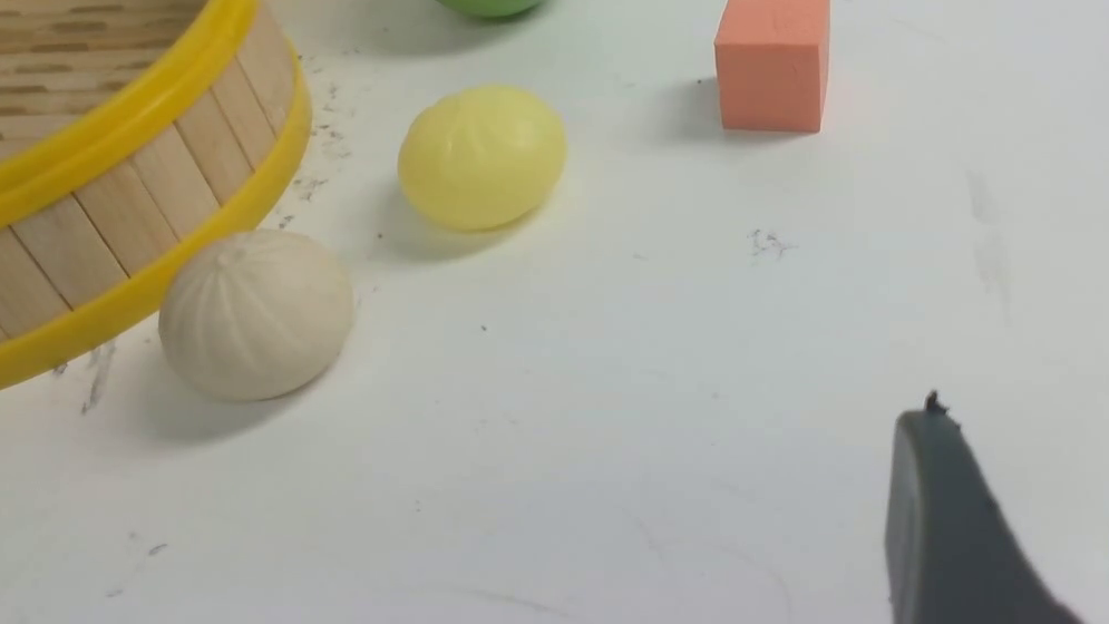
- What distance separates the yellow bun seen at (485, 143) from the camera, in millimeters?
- about 305 mm
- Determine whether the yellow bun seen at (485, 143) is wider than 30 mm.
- yes
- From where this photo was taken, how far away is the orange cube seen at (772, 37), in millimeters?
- about 317 mm
